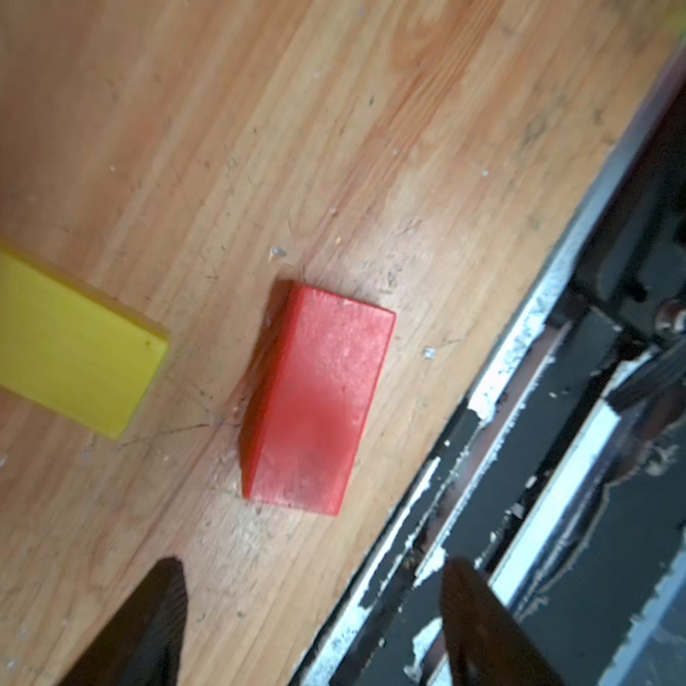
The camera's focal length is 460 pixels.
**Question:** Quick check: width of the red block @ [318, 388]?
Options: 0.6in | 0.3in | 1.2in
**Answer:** 1.2in

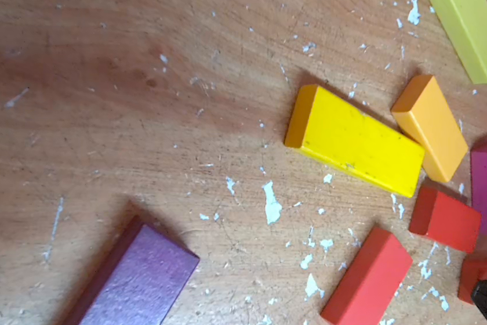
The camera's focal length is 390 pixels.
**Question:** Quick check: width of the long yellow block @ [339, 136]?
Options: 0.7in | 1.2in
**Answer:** 1.2in

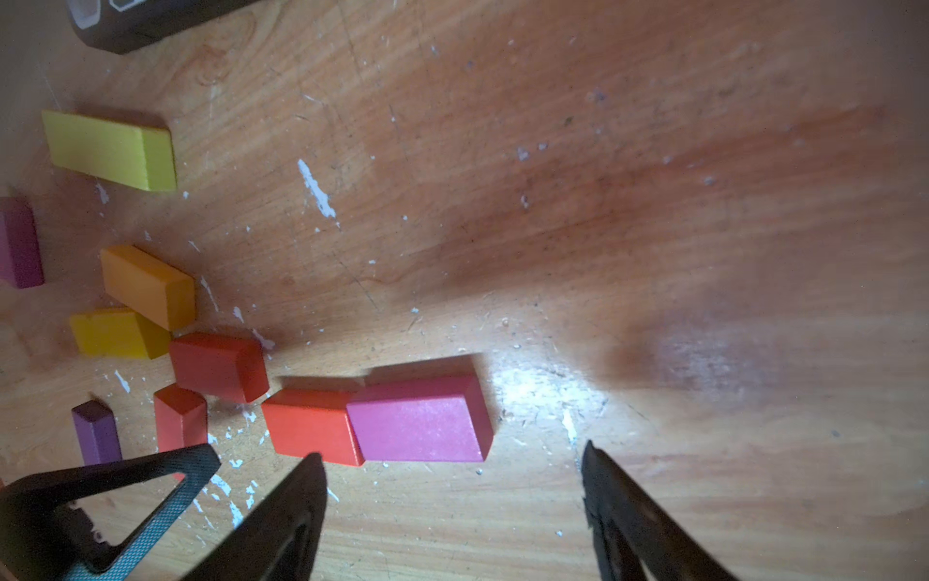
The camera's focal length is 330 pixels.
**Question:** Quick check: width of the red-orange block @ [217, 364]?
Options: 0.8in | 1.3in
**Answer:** 1.3in

